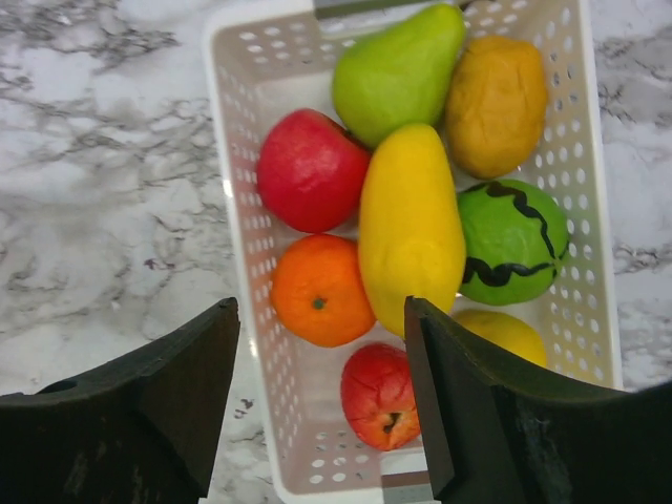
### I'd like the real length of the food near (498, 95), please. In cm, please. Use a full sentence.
Taking its longest dimension, the food near (498, 95) measures about 8.5 cm.

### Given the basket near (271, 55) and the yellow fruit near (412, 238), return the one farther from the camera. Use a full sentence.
Between the basket near (271, 55) and the yellow fruit near (412, 238), the object deeper in the scene is the basket.

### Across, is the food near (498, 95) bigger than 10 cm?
no

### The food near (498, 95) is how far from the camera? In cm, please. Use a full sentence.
In camera coordinates, the food near (498, 95) has a depth of 24.2 cm.

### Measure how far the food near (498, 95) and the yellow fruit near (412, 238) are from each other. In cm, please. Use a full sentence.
The Euclidean distance from the food near (498, 95) to the yellow fruit near (412, 238) measures 10.8 cm.

